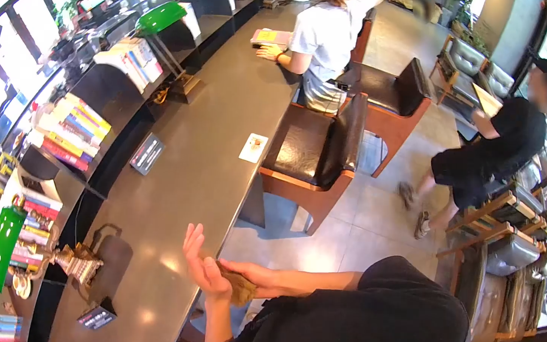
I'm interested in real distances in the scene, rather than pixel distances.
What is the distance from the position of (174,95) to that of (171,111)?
7.9cm

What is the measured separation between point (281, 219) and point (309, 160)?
2.238 ft

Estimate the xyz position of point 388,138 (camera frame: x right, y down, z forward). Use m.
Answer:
(0.756, -0.220, 1.380)

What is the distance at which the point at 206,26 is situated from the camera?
1.15m

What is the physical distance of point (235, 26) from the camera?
130.7 centimetres

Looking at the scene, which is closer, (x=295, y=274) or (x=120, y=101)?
(x=295, y=274)

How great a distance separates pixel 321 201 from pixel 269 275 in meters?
0.63

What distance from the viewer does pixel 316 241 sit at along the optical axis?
1566 millimetres

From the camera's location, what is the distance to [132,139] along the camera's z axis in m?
0.93

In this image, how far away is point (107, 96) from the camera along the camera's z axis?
73.6cm

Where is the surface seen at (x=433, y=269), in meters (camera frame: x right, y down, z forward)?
(1.348, 0.766, 1.447)

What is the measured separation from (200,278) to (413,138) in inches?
100.58

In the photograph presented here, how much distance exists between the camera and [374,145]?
1.88 meters

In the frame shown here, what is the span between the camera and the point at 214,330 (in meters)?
0.37

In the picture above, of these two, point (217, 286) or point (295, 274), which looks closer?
point (217, 286)

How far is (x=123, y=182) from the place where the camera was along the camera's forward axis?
2.623 feet

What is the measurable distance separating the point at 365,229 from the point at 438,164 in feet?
2.54

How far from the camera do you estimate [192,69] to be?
1.07 metres

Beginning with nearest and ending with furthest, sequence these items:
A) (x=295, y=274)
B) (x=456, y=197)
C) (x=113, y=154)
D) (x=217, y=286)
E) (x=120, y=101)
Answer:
(x=217, y=286), (x=295, y=274), (x=120, y=101), (x=113, y=154), (x=456, y=197)

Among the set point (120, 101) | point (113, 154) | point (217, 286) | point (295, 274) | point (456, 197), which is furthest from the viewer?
point (456, 197)

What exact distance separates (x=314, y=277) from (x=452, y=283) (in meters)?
1.45

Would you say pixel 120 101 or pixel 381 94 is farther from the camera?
pixel 381 94

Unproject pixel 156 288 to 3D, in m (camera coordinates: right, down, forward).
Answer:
(-0.376, 0.383, 0.614)
